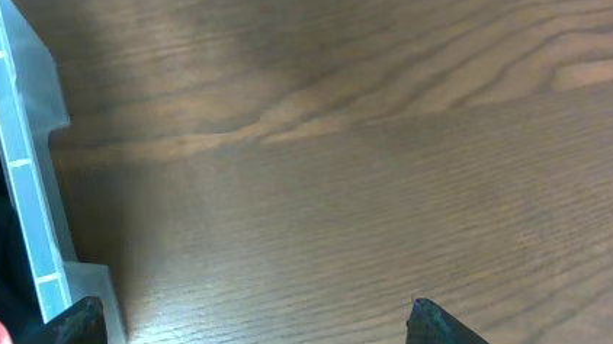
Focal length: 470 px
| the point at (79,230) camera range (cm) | 31.6 |
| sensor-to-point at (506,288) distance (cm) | 35.2 |
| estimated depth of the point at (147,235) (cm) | 32.3 |
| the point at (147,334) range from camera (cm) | 31.5 |
